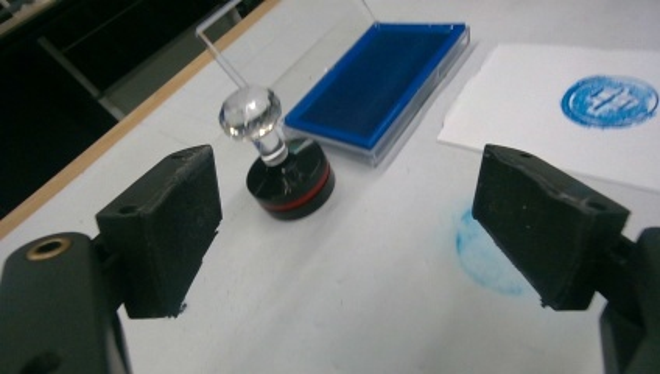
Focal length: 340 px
Q: Determine whether pixel <288, 200> is positioned at a distance of less than 400 mm from the camera. True or false?
A: true
Q: Depth of pixel <512, 169> from the viewer? Roughly is fine.
A: about 89 mm
Q: How far is pixel <512, 169> located from pixel <308, 22>? Roughly is fine.
A: about 366 mm
Q: What's the z-distance of pixel <308, 22> from the camera? Roughly is fine.
A: about 394 mm
Q: If you stretched a string from pixel <455, 295> straight to pixel <170, 117>, how long would it be? Roughly is fine.
A: about 340 mm
Q: Estimate how far from the lens pixel <307, 282> is. Roughly is fine.
A: about 181 mm
Q: What depth does the camera see pixel <455, 295> at? Roughly is fine.
A: about 151 mm
